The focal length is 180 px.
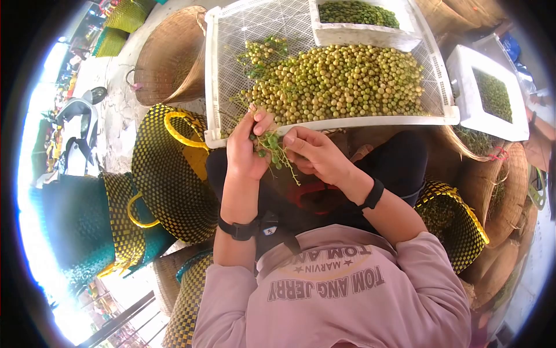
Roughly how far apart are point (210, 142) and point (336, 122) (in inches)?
14.47

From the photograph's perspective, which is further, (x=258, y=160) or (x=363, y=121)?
(x=363, y=121)

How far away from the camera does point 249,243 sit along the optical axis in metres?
0.325

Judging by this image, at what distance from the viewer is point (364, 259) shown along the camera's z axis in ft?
0.749

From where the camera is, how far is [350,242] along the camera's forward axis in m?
0.339

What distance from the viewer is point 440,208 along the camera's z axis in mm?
808

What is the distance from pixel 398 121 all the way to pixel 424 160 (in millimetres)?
146

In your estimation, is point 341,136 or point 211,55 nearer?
point 211,55

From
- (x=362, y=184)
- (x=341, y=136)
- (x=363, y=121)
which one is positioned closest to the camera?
(x=362, y=184)

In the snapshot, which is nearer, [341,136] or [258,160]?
[258,160]

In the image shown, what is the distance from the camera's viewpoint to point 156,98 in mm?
747

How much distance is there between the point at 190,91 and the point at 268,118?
0.721 metres

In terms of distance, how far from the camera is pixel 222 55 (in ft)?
1.605

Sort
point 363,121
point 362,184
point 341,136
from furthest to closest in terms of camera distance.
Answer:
1. point 341,136
2. point 363,121
3. point 362,184

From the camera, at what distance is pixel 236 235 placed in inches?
11.89

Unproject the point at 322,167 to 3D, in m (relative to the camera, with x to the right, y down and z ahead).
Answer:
(0.047, -0.021, 0.274)

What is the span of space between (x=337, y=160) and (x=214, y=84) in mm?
500

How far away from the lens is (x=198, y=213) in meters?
0.953

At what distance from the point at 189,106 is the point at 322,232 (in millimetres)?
1251

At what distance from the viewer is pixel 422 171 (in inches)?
16.66

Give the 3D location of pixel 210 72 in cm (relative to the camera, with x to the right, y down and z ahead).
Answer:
(-27.9, -37.0, 48.1)

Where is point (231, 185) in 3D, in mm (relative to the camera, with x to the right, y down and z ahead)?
(-98, 7, 275)

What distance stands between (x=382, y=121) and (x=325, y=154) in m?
0.278
